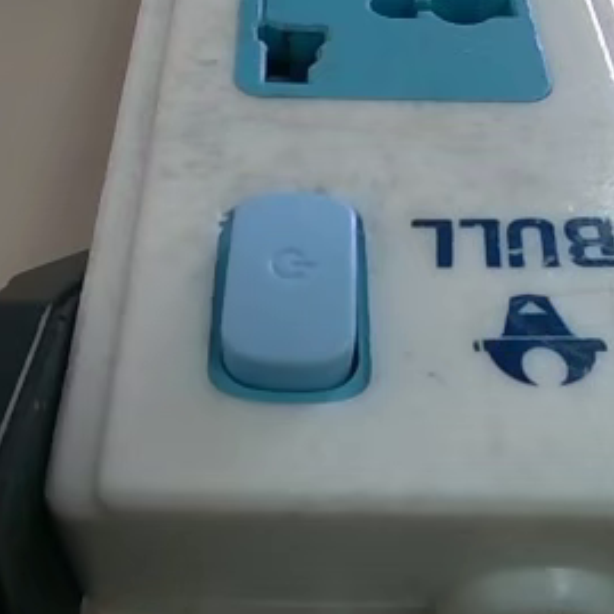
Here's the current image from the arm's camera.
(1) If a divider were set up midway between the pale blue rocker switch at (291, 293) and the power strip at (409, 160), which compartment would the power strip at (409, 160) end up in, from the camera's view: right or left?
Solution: right
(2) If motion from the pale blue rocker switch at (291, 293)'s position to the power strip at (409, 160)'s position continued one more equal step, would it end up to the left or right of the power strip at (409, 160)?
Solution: right
